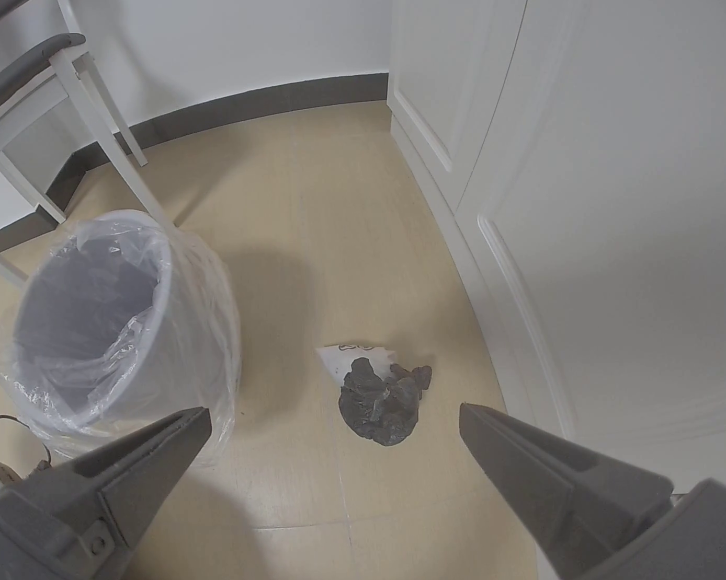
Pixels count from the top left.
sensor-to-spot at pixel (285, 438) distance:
35 cm
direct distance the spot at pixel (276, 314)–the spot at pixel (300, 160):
41 cm
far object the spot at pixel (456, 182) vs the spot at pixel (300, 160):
the spot at pixel (300, 160)
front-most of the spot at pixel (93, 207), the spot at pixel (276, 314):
the spot at pixel (276, 314)
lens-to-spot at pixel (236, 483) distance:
31 cm
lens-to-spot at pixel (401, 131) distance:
59 cm
